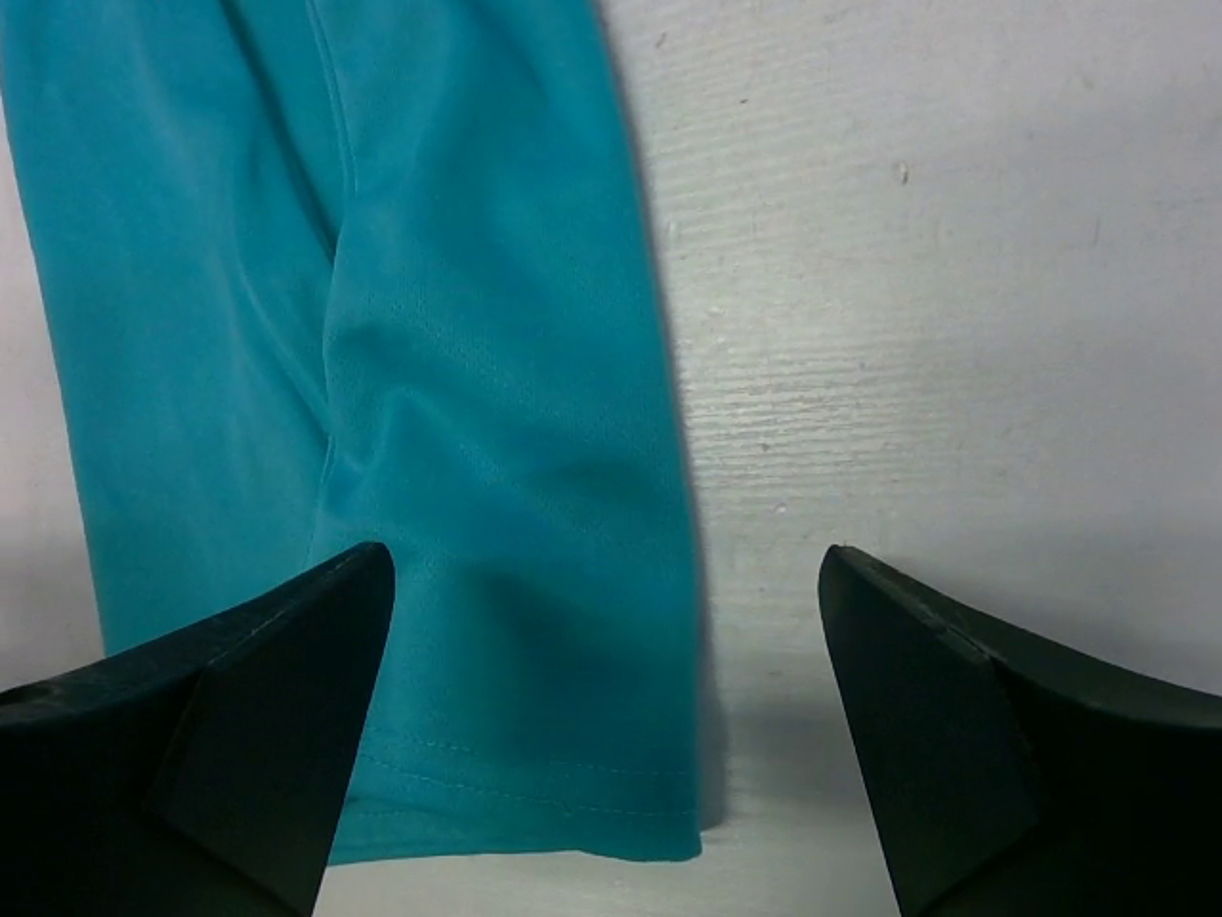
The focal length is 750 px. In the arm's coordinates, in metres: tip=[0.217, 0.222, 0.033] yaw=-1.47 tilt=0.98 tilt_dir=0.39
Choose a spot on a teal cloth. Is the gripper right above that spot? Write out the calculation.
Teal cloth: at (340, 249)
Spot straight below the gripper: (644, 542)
Gap right in the picture ~ -0.083 m
Gap up in the picture ~ 0.078 m
Picture right, in the arm's axes = (cos(yaw), sin(yaw)) = (cos(-1.47), sin(-1.47)) = (0.101, -0.995)
Picture up, in the arm's axes = (-sin(yaw), cos(yaw)) = (0.995, 0.101)
Move = gap right * picture right + gap up * picture up = -0.083 * (0.101, -0.995) + 0.078 * (0.995, 0.101) = (0.069, 0.090) m
Goal = tip + move = (0.217, 0.222) + (0.069, 0.090) = (0.286, 0.312) m
Length of the move = sqrt(0.069**2 + 0.090**2) = 0.113 m
Lined up (within 0.02 m)? 0.113 >= 0.02, so no
